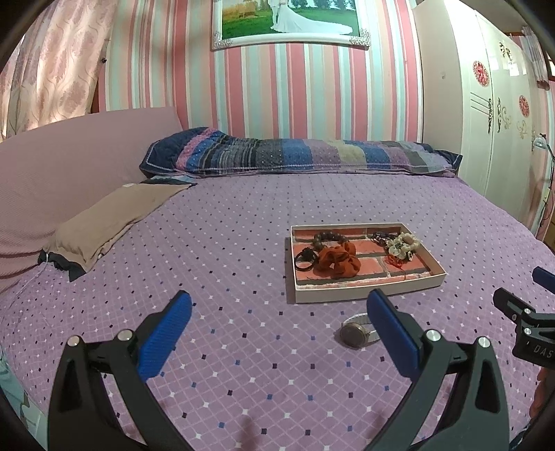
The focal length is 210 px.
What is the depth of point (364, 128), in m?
1.600
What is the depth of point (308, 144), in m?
1.292
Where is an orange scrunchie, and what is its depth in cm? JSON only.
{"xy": [338, 260], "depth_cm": 41.0}
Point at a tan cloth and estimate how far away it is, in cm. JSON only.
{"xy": [107, 220], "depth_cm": 63.0}
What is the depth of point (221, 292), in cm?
38.9
